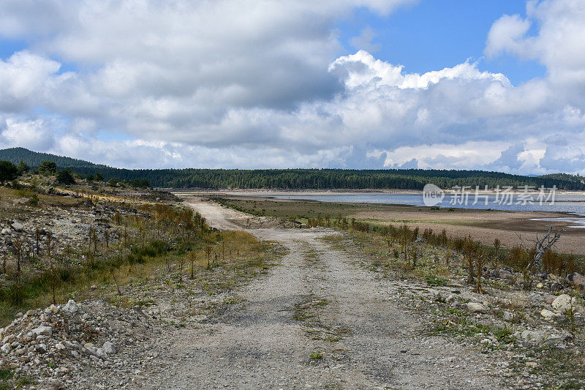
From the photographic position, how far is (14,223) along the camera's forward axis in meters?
18.3

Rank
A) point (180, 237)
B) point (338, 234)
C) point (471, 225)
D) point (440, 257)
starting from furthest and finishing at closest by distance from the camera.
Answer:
point (471, 225)
point (338, 234)
point (180, 237)
point (440, 257)

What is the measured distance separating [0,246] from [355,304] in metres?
15.2

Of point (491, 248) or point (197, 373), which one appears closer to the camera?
point (197, 373)

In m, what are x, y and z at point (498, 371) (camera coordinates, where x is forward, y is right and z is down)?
(6.64, 3.90, 3.34)

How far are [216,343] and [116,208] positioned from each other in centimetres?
2951

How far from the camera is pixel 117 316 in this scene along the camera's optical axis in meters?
9.22

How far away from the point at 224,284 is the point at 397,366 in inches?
350

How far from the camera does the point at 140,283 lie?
14.1 m

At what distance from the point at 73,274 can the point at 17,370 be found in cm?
974

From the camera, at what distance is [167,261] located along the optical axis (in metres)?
19.3

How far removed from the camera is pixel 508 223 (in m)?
54.0

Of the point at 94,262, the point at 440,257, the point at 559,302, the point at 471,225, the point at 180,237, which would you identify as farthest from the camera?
the point at 471,225

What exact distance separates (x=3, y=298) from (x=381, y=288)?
13.2 m

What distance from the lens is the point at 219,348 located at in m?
8.15

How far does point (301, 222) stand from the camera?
44875 millimetres

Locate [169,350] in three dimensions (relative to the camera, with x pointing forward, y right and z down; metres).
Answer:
(8.03, -2.82, 3.55)

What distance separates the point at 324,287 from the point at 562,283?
9.93 m

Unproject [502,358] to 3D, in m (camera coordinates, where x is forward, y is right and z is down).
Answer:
(7.19, 4.30, 3.35)

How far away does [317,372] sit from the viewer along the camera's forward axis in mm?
6727

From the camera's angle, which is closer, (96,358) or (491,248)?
(96,358)

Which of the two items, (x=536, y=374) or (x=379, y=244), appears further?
(x=379, y=244)

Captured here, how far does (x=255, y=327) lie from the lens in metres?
9.62
